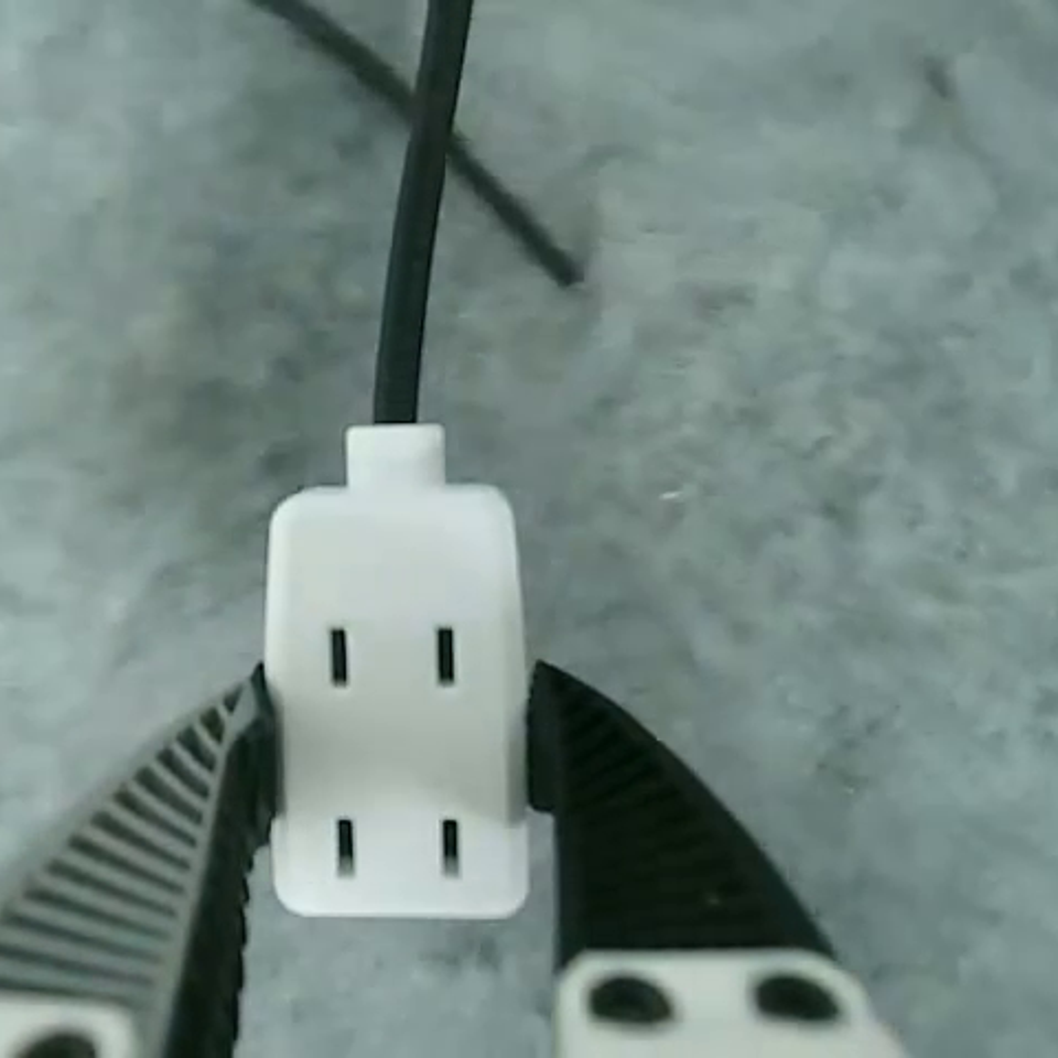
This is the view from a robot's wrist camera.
Looking through the camera, the socket is about 12 cm away.
To fit around the socket, the fingers should spread 3 cm.
The estimated length of the socket is 6 cm.
